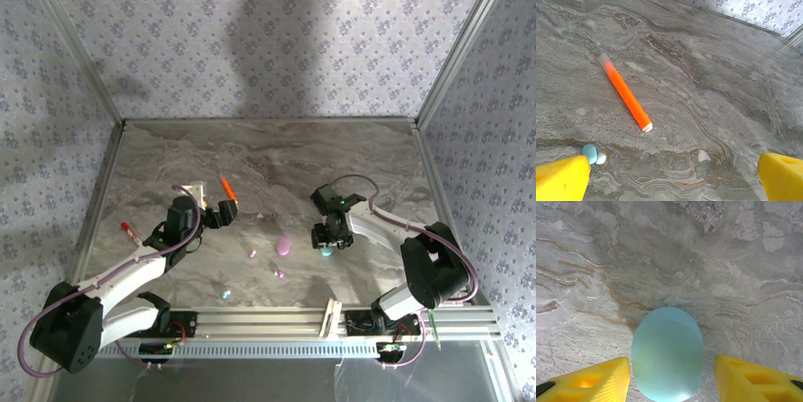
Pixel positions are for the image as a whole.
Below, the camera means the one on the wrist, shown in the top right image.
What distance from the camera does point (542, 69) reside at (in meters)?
0.219

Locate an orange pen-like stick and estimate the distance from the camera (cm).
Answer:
(626, 97), 23.5 cm

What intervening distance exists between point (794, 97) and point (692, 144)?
1.254ft

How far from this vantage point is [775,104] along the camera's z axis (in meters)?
0.400

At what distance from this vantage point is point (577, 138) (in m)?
0.195

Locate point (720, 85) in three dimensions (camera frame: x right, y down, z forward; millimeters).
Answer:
(106, -31, 352)

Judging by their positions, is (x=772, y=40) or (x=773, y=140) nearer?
(x=773, y=140)

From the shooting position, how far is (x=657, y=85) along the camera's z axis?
0.928ft

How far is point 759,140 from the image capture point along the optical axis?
12.34 inches

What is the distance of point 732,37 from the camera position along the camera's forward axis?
19.33 inches

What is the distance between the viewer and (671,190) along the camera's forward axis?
0.680ft

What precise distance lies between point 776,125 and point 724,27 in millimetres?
314

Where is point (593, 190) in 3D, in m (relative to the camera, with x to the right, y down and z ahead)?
(-0.080, 0.094, 0.176)

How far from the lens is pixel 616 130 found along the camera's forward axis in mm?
217

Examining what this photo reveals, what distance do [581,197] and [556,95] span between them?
16.5cm

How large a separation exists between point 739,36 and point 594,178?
1.738 feet

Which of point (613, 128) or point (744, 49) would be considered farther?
point (744, 49)

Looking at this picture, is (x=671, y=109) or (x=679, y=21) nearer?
(x=671, y=109)
